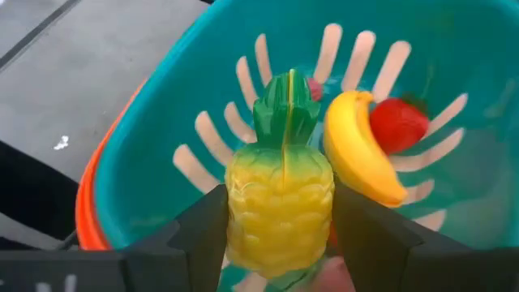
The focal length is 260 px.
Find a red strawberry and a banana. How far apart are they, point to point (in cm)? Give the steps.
Red strawberry: at (398, 122), depth ≈ 17.4 cm
Banana: at (356, 154), depth ≈ 16.1 cm
Difference across the image ≈ 3.9 cm
Depth difference = 17.4 - 16.1 = 1.3 cm
Total distance = √(difference across the image² + depth difference²) = √(3.9² + 1.3²) = 4.1 cm
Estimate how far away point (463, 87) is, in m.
0.153
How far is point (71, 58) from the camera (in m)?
1.405
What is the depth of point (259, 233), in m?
0.092
